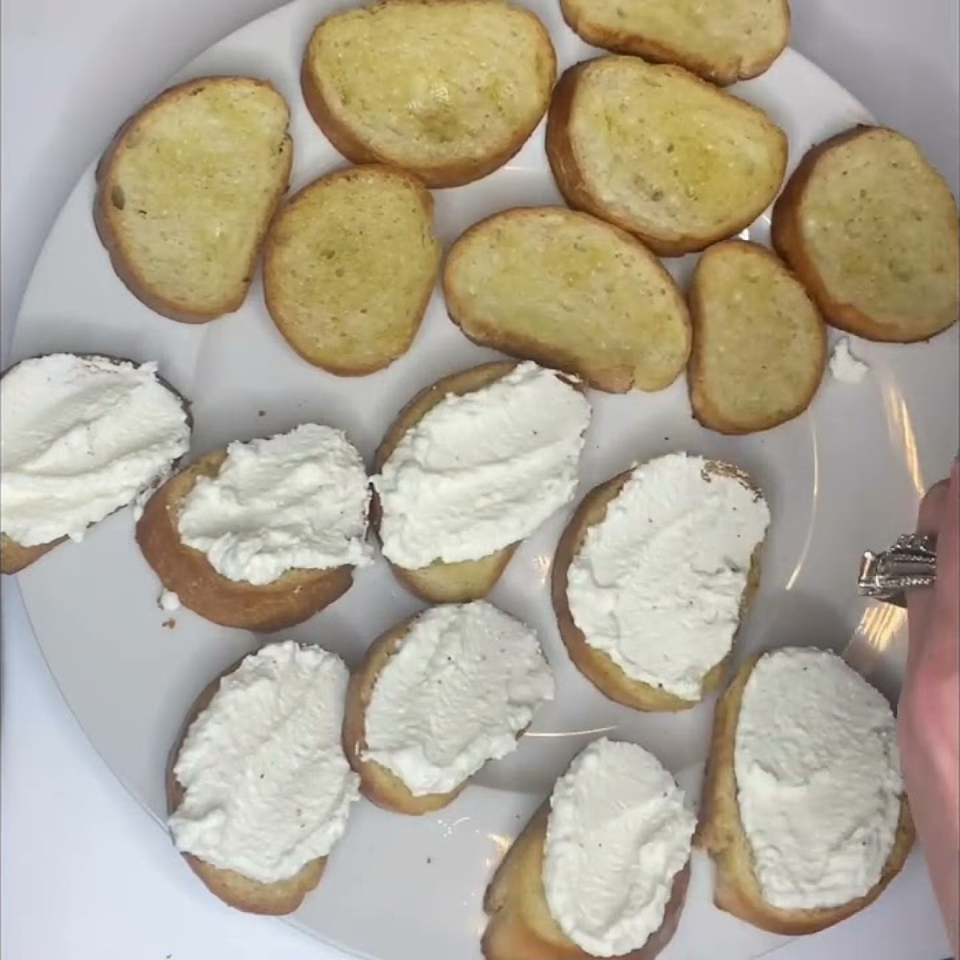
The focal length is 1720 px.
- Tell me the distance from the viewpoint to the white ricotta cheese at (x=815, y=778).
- 43.6 centimeters
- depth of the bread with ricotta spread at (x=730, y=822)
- 44.0 centimeters
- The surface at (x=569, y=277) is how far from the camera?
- 45.8 centimeters
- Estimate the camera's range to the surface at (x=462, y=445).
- 43.9 centimeters
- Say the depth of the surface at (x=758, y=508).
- 44.8 centimeters
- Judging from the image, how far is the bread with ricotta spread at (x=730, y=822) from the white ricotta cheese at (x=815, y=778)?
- 2.4 centimeters
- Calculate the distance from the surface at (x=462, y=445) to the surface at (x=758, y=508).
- 7.9 centimeters
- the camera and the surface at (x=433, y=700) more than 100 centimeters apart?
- no
